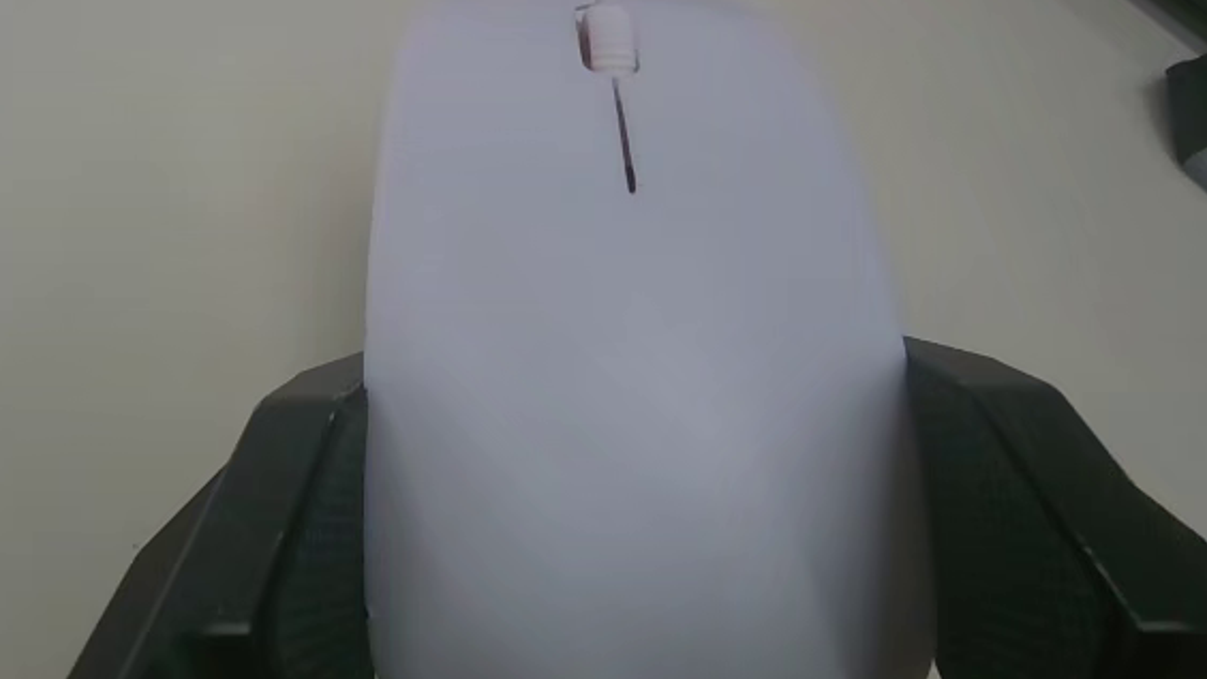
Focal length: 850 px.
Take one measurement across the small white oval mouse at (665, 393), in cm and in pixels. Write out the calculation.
Actual size ≈ 5.4 cm
Endpoints: (369, 393), (902, 393)
Size in pixels = 902 - 369 = 533 px
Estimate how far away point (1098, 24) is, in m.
0.259
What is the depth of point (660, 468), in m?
0.077
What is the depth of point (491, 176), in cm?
9.7
